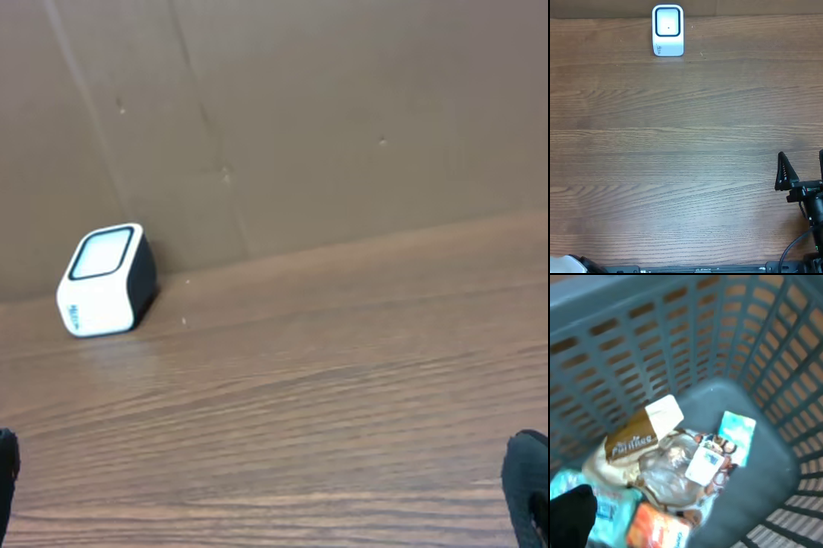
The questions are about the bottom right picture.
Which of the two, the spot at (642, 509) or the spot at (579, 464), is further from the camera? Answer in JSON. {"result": "spot at (579, 464)"}
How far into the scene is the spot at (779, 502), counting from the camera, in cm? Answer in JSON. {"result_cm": 35.9}
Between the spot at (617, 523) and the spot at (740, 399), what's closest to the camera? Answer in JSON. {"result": "spot at (617, 523)"}
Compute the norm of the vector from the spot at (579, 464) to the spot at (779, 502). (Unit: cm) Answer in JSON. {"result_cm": 30.4}
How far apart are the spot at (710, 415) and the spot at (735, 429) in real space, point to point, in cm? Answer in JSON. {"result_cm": 5.6}
